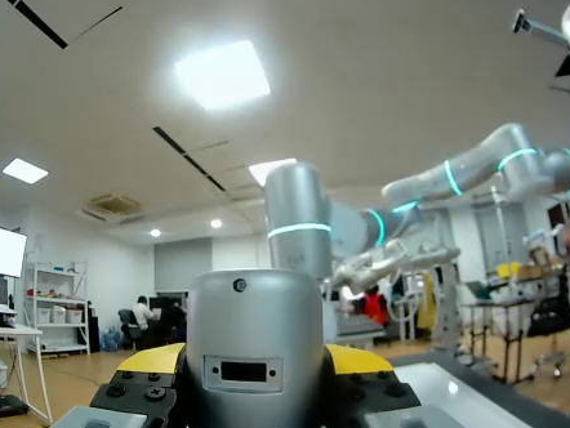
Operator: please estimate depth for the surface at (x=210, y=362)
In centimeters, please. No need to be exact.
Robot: 7 centimeters
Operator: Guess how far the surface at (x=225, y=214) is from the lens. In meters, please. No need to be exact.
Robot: 4.68 meters
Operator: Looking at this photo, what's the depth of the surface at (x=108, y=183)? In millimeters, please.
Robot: 3217 millimeters
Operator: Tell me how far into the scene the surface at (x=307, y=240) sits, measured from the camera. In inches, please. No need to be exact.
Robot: 16 inches
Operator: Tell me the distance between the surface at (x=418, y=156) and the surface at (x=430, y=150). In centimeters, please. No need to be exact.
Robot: 21 centimeters
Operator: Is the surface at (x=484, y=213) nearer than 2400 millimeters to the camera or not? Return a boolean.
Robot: false
